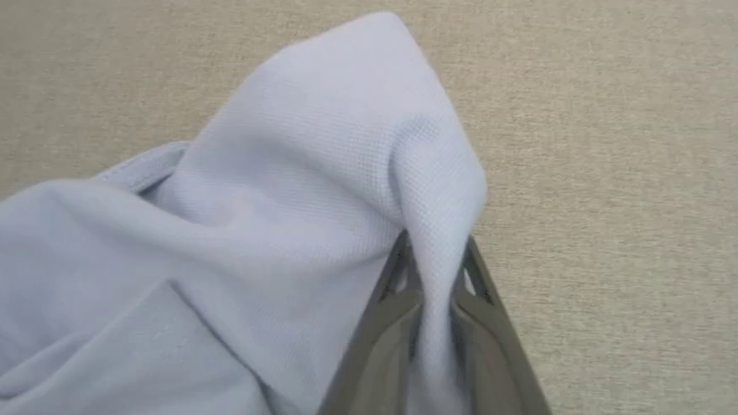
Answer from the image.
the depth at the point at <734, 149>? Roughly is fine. Its depth is about 19 centimeters.
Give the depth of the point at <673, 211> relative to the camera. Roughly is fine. Around 18 centimeters.
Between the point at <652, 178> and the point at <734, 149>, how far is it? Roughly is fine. Around 5 centimeters.
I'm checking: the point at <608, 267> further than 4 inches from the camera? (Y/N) Y
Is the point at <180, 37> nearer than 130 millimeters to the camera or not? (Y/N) N
